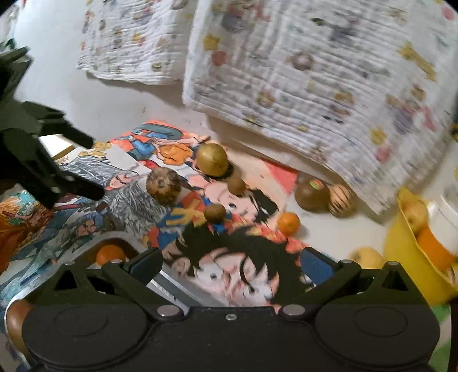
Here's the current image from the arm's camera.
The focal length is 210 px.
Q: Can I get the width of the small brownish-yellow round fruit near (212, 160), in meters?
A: 0.054 meters
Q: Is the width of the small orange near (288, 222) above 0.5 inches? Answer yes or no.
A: yes
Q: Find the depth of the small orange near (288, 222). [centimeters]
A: 28.1 centimeters
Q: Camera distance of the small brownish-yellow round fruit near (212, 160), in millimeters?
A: 338 millimeters
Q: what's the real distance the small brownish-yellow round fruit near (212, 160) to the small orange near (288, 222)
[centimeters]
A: 15.3 centimeters
